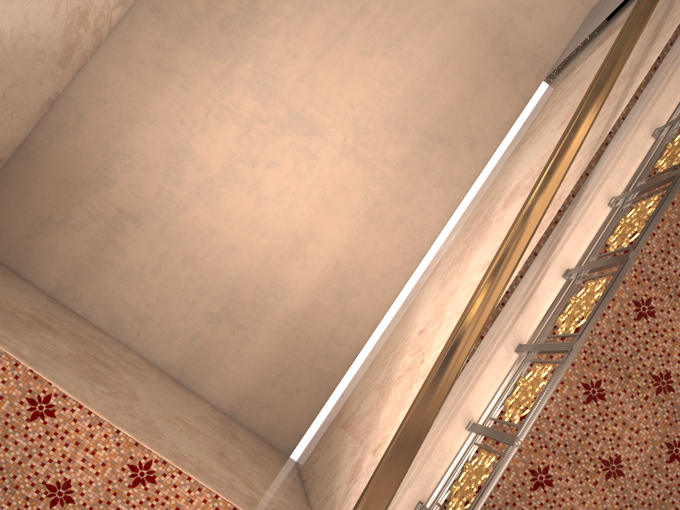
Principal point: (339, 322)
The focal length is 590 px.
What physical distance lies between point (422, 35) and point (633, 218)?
4.56m

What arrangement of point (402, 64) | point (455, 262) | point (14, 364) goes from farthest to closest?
point (402, 64) → point (455, 262) → point (14, 364)

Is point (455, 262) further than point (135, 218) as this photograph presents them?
No

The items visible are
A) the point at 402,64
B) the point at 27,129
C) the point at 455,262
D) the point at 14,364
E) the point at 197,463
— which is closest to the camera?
the point at 14,364

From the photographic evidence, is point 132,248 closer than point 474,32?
Yes

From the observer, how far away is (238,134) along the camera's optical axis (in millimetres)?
5968

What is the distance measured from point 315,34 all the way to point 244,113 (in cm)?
115

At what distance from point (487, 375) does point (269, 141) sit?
4.10m

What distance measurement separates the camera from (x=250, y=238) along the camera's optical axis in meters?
5.92

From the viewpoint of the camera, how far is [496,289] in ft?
8.90

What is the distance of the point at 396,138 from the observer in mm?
6175

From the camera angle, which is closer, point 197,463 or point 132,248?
point 197,463

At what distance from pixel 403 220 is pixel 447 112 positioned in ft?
4.22

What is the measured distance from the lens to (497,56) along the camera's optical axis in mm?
6376

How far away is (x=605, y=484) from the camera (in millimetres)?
3096

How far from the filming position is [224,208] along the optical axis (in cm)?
590

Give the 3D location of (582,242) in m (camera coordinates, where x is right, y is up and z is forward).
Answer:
(1.19, 0.39, 2.89)

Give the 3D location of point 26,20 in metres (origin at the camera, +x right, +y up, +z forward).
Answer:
(-2.53, 2.44, 4.72)

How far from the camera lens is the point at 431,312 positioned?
446 centimetres

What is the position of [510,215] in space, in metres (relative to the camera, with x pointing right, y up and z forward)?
(1.20, 0.75, 4.11)

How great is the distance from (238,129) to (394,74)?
177 cm

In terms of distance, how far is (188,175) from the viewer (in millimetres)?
5876

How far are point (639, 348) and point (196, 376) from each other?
402cm
